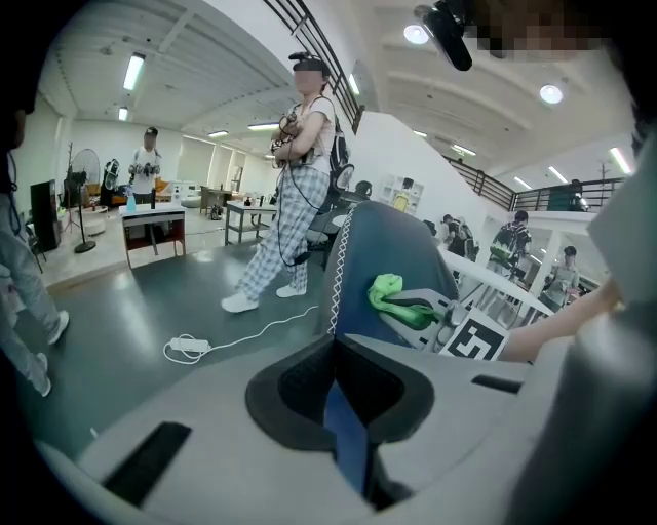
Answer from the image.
### Verify: the spot at pixel (437, 146) has smaller depth from the camera than the spot at pixel (468, 239).
a: No
b: Yes
a

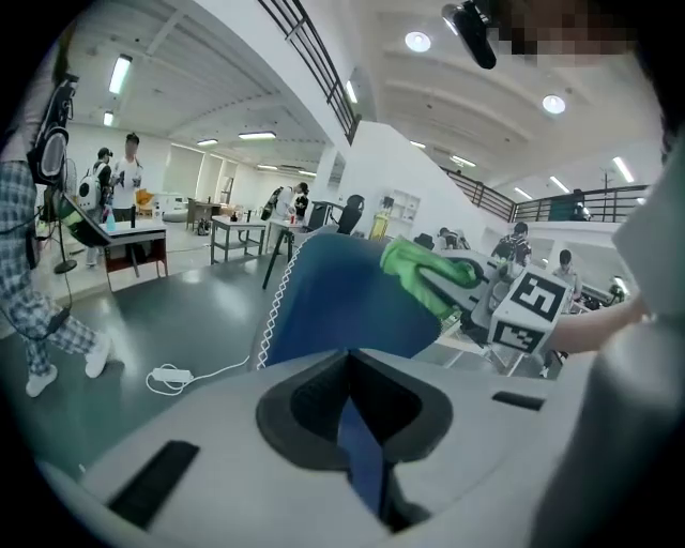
### Verify: the spot at pixel (399, 242) has smaller depth from the camera than the spot at pixel (324, 163).
a: Yes
b: No
a

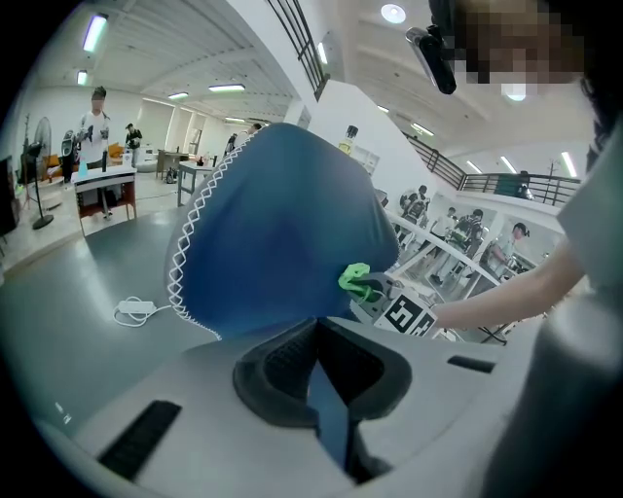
### Verify: the spot at pixel (400, 140) has smaller depth from the camera than the spot at pixel (347, 289).
a: Yes
b: No
b

